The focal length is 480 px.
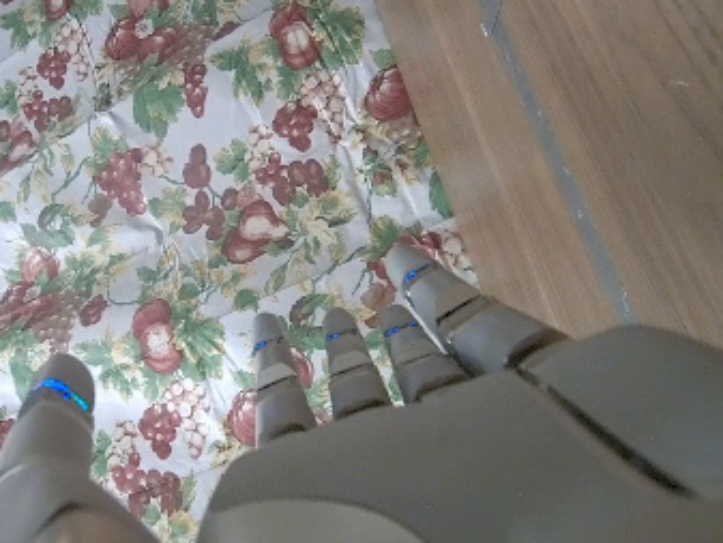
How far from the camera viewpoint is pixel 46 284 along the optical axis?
2.023 ft

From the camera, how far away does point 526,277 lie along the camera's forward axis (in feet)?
1.36

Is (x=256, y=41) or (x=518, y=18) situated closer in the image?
(x=518, y=18)

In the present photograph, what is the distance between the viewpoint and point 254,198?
0.62 m

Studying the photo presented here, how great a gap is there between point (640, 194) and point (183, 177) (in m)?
0.54

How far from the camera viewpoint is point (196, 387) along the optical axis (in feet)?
1.80

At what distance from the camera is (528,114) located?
328 mm

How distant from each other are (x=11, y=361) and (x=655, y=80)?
2.283 ft

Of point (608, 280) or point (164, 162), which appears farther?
point (164, 162)

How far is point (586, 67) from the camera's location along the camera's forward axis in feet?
0.84

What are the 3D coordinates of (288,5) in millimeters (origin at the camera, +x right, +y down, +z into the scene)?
(-103, -327, 655)

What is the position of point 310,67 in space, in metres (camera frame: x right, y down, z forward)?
(-0.073, -0.244, 0.642)

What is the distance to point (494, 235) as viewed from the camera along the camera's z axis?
46.4 centimetres

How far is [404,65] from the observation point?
596 mm

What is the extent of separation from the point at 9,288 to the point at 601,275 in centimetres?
72.7

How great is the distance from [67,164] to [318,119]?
0.37 metres

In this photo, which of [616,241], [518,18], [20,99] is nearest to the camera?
[616,241]

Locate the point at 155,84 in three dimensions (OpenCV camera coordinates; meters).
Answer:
(-0.289, -0.244, 0.634)

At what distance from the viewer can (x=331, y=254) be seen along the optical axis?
58.0 cm

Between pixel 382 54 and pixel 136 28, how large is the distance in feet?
1.24

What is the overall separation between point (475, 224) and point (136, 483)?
47.3 cm

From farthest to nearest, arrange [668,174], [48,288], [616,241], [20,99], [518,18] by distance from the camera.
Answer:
1. [20,99]
2. [48,288]
3. [518,18]
4. [616,241]
5. [668,174]

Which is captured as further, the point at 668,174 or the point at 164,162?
the point at 164,162
